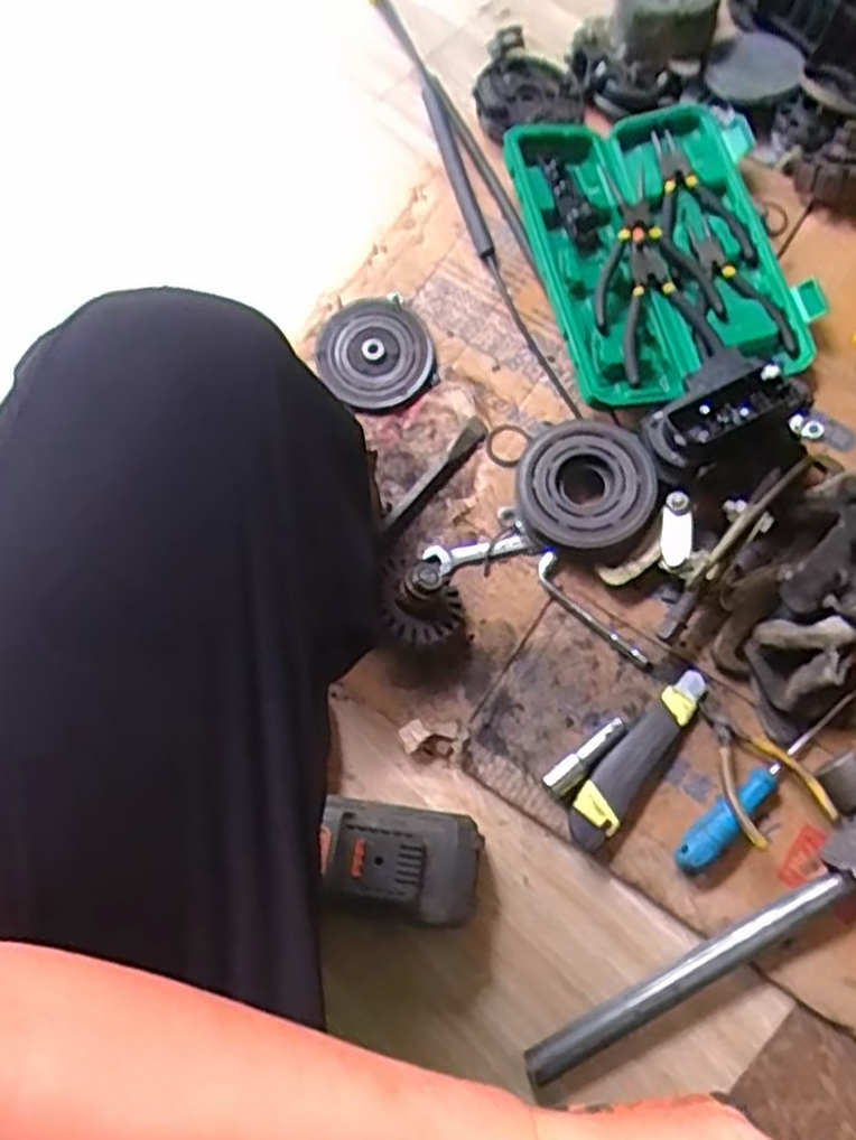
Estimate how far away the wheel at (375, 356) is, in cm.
75.3
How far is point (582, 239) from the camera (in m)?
0.750
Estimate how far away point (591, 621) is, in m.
0.686
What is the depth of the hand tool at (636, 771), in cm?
65.7
